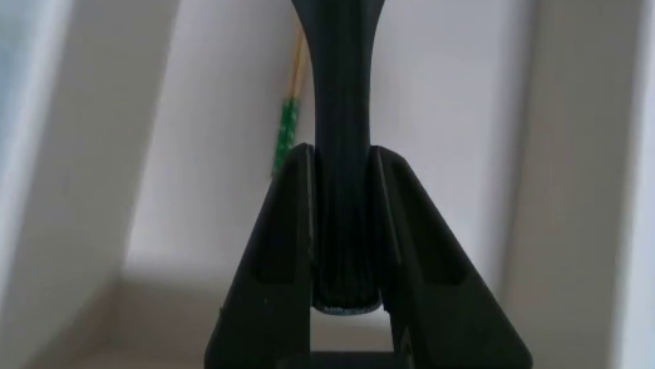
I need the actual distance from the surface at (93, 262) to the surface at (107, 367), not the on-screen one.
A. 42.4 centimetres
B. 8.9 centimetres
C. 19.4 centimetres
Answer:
B. 8.9 centimetres
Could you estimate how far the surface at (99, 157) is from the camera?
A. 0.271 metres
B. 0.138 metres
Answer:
A. 0.271 metres
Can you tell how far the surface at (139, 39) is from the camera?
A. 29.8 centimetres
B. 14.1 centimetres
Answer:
A. 29.8 centimetres
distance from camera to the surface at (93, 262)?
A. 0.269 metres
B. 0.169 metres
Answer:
A. 0.269 metres
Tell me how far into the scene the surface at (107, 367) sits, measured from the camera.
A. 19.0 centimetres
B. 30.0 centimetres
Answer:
B. 30.0 centimetres
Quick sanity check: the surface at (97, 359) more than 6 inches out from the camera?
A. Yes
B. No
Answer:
A. Yes
